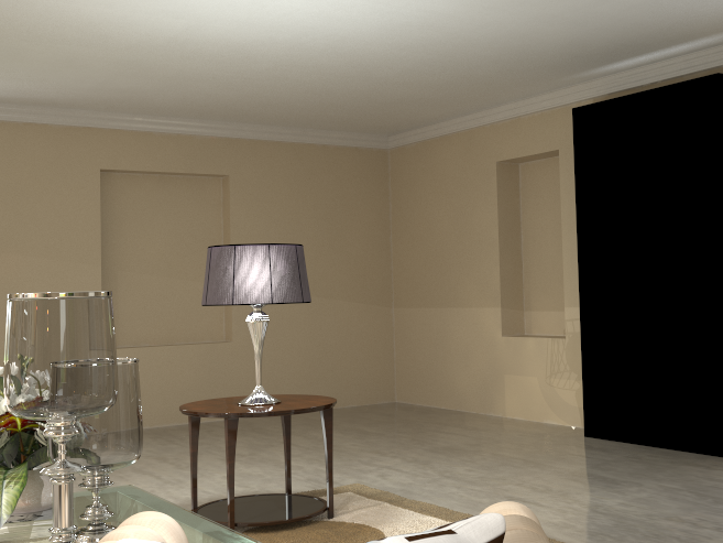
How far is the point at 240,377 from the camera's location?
25.8 ft

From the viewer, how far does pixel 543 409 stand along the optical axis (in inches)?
276

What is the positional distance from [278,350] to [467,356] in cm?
155

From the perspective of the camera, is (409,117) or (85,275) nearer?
(85,275)

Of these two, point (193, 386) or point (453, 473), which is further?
point (193, 386)

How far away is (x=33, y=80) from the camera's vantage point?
626 centimetres

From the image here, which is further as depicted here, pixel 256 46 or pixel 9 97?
pixel 9 97

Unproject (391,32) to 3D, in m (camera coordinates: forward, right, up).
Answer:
(5.21, 0.16, 1.29)

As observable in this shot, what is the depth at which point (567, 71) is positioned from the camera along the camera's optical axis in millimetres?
6197

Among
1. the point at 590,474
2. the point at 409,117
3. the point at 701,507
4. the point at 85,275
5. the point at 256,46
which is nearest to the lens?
the point at 701,507

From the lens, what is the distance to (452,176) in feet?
25.9

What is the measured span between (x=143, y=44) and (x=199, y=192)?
2.57 meters

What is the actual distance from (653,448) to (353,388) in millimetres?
3238

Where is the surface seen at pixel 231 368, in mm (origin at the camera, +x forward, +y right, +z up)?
(7837, -1027, -767)

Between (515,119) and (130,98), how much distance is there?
2783 mm

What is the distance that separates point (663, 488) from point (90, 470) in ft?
9.96

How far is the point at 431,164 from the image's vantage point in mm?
8124

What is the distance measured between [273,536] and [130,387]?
5.29 feet

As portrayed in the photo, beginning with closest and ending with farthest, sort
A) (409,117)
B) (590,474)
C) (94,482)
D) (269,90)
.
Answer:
1. (94,482)
2. (590,474)
3. (269,90)
4. (409,117)

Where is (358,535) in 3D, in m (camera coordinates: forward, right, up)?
(3.89, -0.01, -1.04)

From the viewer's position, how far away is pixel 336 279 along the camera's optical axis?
836 centimetres

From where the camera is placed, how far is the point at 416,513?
4.25m

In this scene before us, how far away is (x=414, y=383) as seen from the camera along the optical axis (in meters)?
8.39
